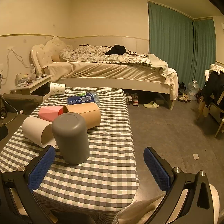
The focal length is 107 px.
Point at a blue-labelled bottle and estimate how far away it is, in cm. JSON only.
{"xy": [83, 99], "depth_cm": 35.4}
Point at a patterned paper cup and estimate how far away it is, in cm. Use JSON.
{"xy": [57, 88], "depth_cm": 49.8}
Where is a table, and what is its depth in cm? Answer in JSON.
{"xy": [103, 174], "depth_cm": 19.8}
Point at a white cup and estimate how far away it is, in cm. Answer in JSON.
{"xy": [37, 131], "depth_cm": 21.7}
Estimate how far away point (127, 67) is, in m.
1.176
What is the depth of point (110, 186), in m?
0.174
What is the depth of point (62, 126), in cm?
17.5
